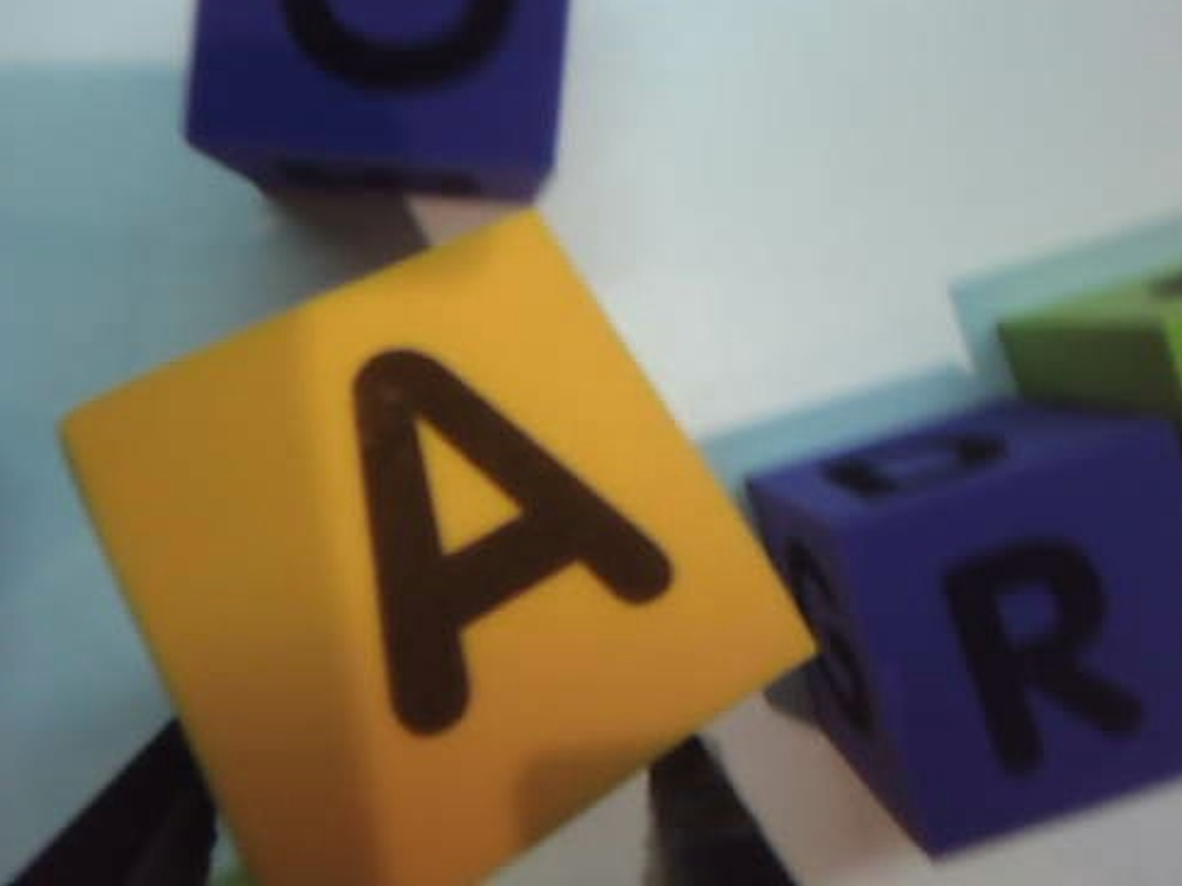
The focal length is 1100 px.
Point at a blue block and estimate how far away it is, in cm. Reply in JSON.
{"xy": [996, 569], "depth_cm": 15.0}
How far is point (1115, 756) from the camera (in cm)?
15.0
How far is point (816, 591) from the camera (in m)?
0.170
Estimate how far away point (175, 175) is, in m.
0.200
